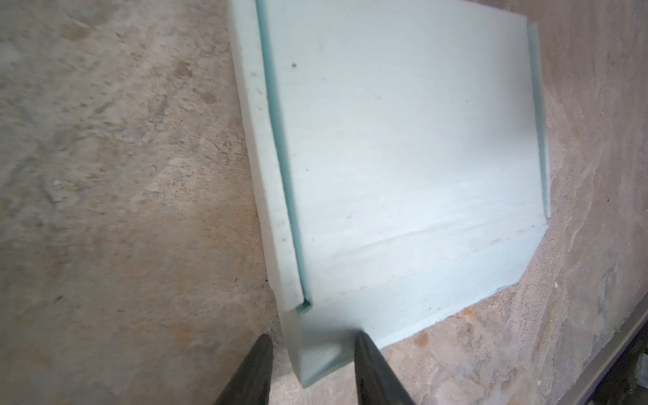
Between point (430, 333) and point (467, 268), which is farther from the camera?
point (430, 333)

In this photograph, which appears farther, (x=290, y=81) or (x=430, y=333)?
(x=430, y=333)

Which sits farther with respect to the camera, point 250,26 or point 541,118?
point 541,118

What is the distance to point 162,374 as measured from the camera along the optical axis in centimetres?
9.3

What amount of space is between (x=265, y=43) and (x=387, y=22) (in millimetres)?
50

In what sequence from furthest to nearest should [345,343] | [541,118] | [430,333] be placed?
[430,333]
[541,118]
[345,343]

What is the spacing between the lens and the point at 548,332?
20.8cm

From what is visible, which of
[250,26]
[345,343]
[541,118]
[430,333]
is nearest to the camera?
[250,26]

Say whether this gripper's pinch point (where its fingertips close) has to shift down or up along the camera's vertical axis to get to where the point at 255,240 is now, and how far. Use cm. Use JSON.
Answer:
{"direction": "up", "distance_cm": 4.0}

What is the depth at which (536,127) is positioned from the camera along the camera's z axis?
4.76 inches

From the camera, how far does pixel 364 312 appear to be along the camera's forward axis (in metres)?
0.086

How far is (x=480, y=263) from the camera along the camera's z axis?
10.8 centimetres

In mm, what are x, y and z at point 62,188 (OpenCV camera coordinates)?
(-90, -9, 81)

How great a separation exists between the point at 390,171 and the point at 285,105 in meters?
0.044

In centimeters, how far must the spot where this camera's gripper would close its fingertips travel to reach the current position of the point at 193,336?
5.1

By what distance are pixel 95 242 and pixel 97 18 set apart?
0.258ft

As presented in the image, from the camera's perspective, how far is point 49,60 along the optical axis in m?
0.080

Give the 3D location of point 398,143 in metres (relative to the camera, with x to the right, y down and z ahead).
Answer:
(0.033, -0.026, 0.087)

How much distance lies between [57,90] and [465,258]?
0.172 metres

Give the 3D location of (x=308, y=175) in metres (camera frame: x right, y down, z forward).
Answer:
(-0.001, -0.012, 0.073)

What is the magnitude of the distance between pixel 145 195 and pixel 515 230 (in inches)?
6.77

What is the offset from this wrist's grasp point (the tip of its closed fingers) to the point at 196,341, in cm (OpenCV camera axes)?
(-4.9, 0.0, 0.4)

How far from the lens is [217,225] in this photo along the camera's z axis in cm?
10.1

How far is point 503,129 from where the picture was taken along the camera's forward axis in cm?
11.0

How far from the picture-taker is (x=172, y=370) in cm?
9.4

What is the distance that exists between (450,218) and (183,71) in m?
0.128

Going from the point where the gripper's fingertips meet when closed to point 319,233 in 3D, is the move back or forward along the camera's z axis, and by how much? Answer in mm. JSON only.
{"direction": "back", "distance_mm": 20}
